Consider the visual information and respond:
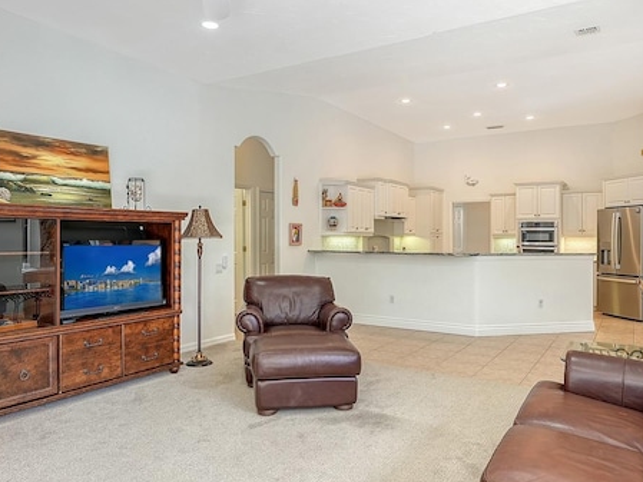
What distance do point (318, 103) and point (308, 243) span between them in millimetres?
2066

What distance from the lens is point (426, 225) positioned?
9875 mm

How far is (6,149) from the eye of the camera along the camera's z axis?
402 centimetres

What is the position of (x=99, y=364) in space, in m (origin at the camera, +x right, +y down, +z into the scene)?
(-1.77, 0.98, 4.06)

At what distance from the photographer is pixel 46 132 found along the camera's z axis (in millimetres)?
4329

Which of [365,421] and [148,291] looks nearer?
[365,421]

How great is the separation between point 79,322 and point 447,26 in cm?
387

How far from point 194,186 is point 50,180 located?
1.63m

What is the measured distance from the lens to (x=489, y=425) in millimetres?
3289

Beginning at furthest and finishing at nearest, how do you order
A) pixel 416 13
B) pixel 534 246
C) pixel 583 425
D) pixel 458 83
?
pixel 534 246, pixel 458 83, pixel 416 13, pixel 583 425

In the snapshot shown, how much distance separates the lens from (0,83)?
4.04 meters

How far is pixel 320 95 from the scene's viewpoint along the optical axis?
6946 millimetres

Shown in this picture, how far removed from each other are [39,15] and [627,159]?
847 centimetres

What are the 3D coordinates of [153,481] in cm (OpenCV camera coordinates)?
(-86, 124, 260)

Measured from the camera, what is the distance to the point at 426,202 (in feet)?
32.4

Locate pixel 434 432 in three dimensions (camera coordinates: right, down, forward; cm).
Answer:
(72, 122, 317)

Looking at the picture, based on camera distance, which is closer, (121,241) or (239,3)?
(239,3)

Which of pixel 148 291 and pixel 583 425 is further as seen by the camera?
pixel 148 291

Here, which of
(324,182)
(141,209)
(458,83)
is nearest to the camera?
(141,209)

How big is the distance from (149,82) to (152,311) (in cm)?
237

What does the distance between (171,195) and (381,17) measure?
9.25ft

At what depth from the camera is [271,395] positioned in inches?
137

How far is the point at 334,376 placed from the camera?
139 inches
